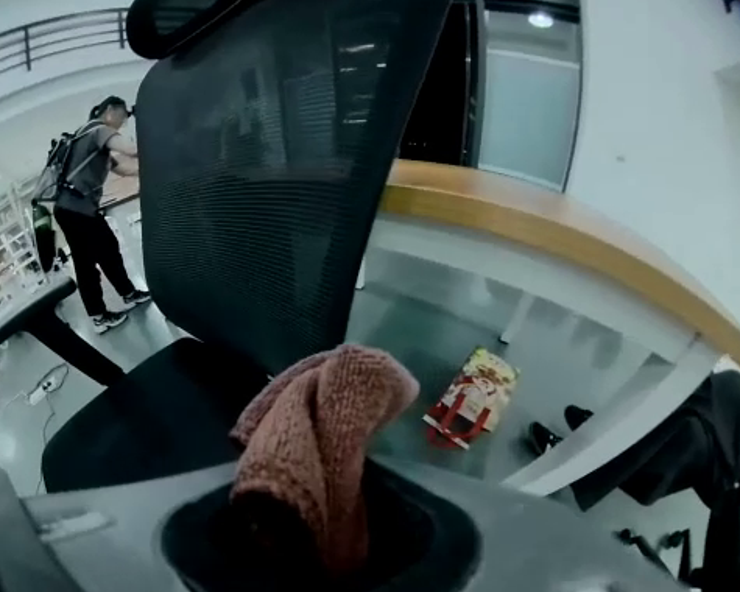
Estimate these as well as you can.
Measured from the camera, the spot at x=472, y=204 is 17.0 centimetres away.
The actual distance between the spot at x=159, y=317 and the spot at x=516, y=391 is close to 203.7 centimetres.
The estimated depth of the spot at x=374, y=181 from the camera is 15.6 centimetres.
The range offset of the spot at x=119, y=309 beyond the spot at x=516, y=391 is 31.4 centimetres.
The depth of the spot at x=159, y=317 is 116.9 centimetres.
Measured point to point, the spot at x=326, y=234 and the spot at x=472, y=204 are 11.0 centimetres apart.
